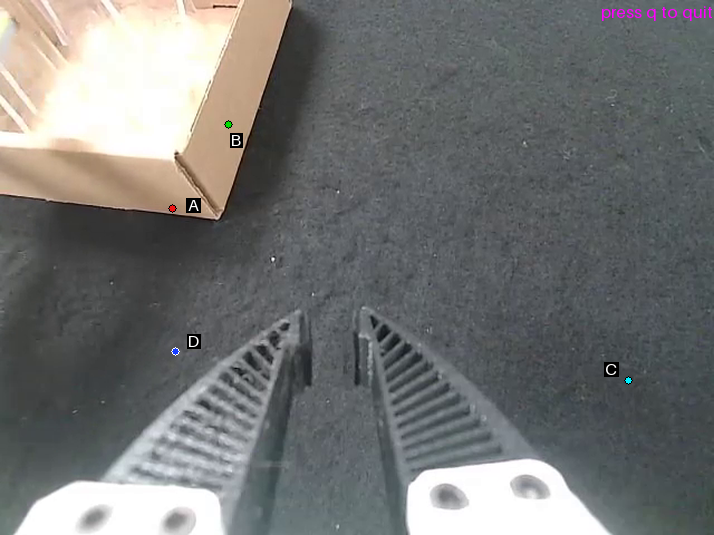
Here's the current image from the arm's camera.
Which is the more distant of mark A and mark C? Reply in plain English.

Mark A, it's more distant.

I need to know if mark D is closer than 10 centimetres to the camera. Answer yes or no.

No.

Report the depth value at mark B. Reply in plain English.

Looks like 24.5 centimetres.

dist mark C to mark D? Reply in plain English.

Somewhere around 18.8 centimetres.

